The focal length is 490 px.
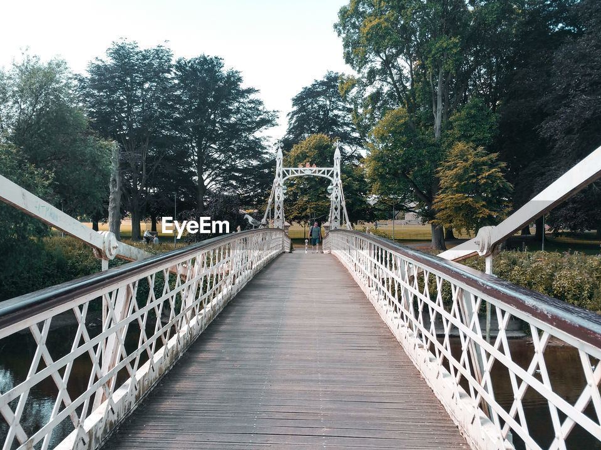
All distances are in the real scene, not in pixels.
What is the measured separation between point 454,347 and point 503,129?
1751 centimetres

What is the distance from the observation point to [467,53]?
1050 inches

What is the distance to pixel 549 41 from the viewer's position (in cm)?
2588

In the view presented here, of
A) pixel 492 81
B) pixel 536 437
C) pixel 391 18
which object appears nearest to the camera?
pixel 536 437

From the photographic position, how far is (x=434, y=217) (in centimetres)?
2605

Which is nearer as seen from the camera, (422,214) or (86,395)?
(86,395)

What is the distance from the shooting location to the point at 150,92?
31.8 meters

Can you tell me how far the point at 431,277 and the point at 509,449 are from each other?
18352mm

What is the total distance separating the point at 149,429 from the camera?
2.79 meters

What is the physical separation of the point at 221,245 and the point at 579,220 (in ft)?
65.6

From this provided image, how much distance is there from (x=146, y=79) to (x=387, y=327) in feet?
99.7

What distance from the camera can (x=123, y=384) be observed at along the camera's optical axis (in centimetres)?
319

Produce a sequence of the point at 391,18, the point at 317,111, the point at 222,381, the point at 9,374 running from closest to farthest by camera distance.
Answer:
1. the point at 222,381
2. the point at 9,374
3. the point at 391,18
4. the point at 317,111

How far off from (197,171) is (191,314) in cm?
3196

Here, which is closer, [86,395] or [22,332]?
[86,395]

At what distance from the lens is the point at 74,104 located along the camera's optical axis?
65.1ft

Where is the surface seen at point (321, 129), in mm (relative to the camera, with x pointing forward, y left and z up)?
(41764, -1734, 8148)

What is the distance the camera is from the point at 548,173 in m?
22.3

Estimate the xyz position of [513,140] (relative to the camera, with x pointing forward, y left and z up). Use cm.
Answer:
(2822, -1186, 476)

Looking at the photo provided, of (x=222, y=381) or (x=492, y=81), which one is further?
(x=492, y=81)

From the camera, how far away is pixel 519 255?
1903cm

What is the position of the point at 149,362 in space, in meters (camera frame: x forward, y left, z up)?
(3.42, 1.08, -0.99)

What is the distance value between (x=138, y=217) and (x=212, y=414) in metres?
30.4
